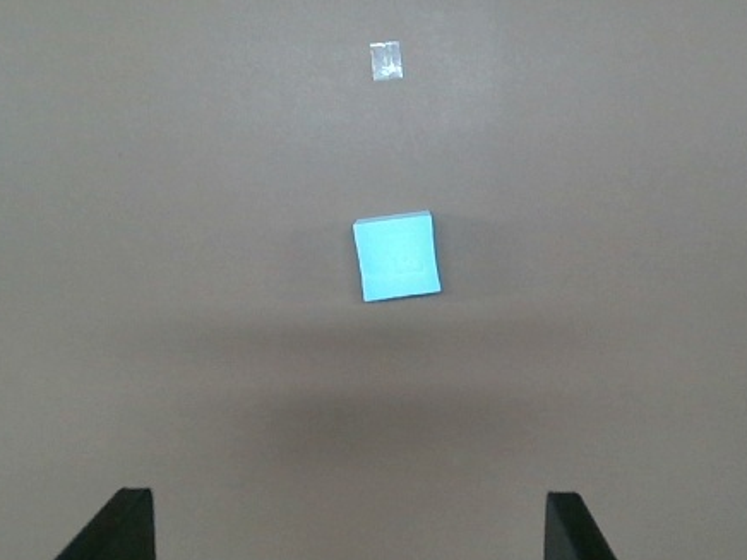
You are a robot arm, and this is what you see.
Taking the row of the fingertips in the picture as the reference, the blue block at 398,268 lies above it.
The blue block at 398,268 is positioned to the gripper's right.
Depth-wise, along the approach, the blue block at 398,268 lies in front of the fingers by 347 mm.
